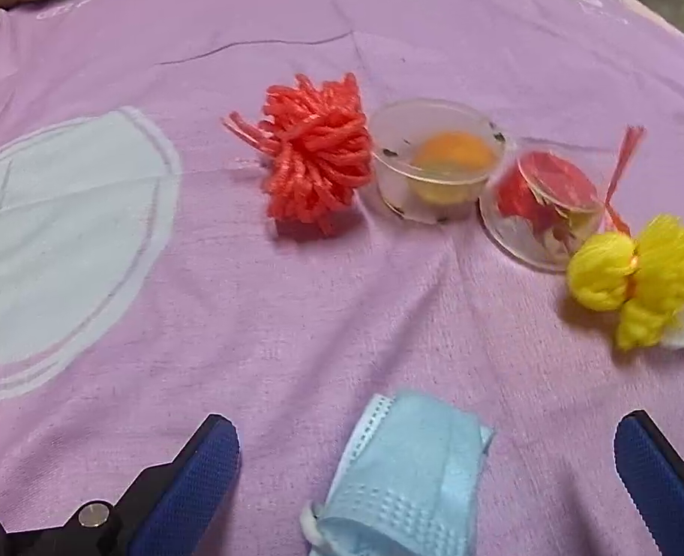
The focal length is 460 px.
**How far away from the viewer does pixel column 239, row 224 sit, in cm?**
Approx. 17.6cm.

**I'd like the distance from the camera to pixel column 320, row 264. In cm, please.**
Approx. 16.8cm.

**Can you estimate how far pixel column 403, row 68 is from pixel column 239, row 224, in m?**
Approx. 0.162m.

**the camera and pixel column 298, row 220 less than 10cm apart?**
No.

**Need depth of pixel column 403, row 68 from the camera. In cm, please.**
Approx. 26.8cm.

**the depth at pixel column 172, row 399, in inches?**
Approx. 5.2in.

